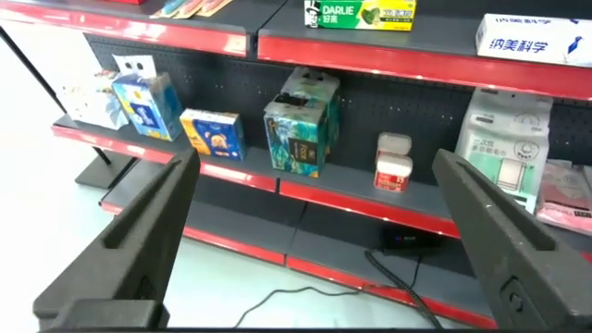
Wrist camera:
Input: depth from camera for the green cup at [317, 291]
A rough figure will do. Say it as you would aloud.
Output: green cup not visible
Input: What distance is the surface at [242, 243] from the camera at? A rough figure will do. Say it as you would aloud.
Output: one thousand fifty-one millimetres
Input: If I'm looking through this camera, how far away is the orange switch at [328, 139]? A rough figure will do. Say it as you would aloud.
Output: no orange switch in this image
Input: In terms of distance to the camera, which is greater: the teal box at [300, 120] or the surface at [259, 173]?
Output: the surface at [259, 173]
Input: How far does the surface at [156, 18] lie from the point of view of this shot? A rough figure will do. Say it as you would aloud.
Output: five hundred eighty-three millimetres
